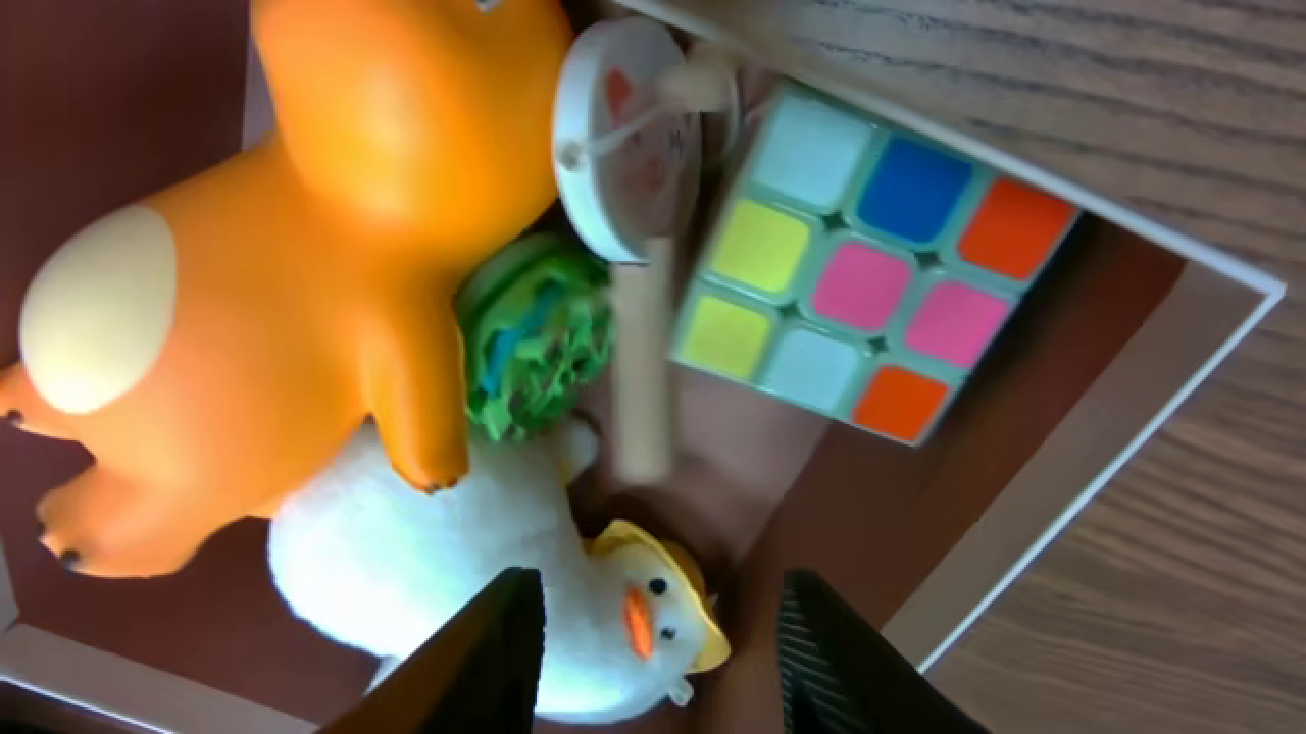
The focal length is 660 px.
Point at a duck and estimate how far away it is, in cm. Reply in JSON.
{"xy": [388, 553], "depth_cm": 15.5}
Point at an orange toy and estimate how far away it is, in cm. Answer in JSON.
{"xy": [237, 312], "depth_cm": 11.8}
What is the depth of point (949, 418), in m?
0.138
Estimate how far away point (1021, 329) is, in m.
0.125
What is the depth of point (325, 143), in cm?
11.9
